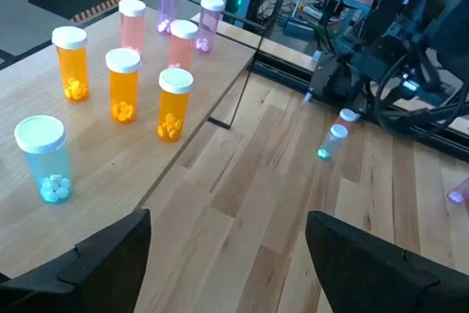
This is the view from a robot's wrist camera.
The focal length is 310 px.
Input: If this image were rotated 180 degrees, which side of the gripper would the pink medicine bottle near <131, 18> be on, right or left?
[A] right [B] left
Output: A
Input: If the image were rotated 180 degrees, which side of the white cap near <40, 138> would the pink medicine bottle near <131, 18> be on, left or right?
[A] right [B] left
Output: B
Input: Which side of the frame, left or right, holds the white cap near <40, 138>?
[A] right [B] left
Output: B
